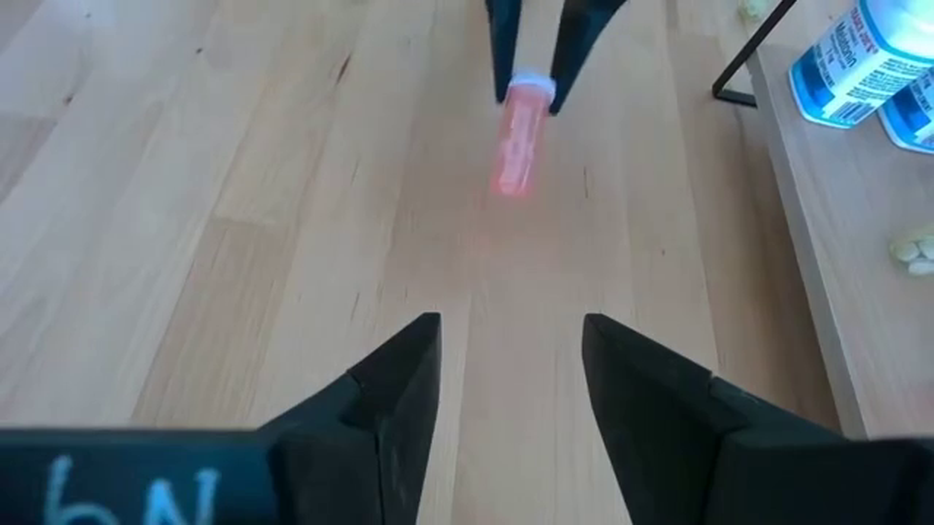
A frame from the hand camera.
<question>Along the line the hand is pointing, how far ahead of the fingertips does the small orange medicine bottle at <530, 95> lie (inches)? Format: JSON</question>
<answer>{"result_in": 6.4}</answer>
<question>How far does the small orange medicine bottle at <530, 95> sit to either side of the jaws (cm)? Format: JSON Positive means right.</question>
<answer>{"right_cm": 2.3}</answer>
